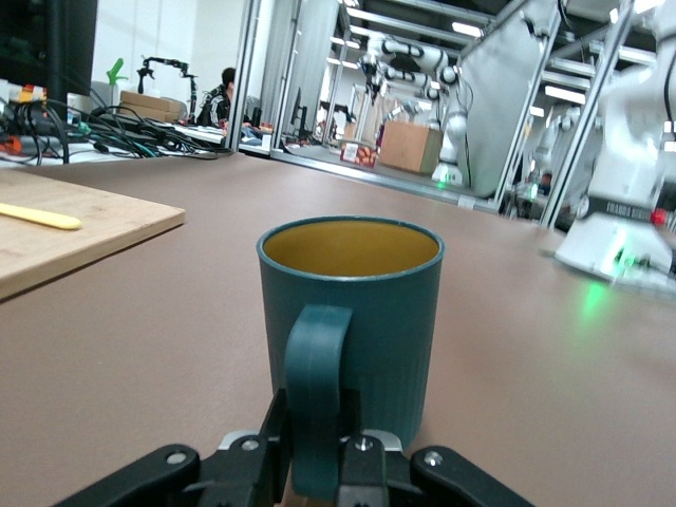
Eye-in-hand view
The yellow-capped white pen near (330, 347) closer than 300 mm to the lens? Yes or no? I can't spot any yellow-capped white pen.
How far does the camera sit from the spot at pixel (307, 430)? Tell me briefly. The spot at pixel (307, 430) sits about 134 mm away.
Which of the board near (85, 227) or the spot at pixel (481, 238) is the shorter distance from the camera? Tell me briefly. That's the board near (85, 227).
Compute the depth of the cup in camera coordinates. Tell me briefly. The depth is 142 mm.
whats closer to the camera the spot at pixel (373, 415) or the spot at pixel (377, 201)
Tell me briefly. The spot at pixel (373, 415) is nearer.
